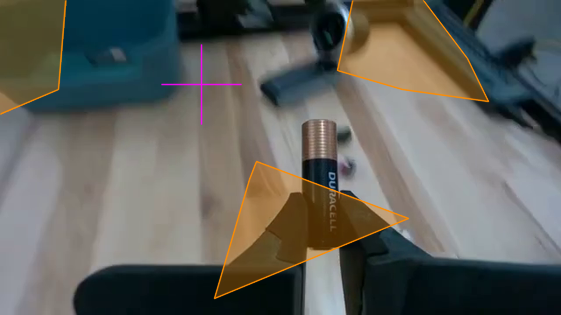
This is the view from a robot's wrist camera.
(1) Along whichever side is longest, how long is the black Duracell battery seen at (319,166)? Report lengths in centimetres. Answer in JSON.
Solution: {"answer_cm": 4.8}
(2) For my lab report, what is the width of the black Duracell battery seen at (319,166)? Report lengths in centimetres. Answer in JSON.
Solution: {"answer_cm": 1.3}
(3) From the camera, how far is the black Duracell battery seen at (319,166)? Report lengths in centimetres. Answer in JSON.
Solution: {"answer_cm": 10.3}
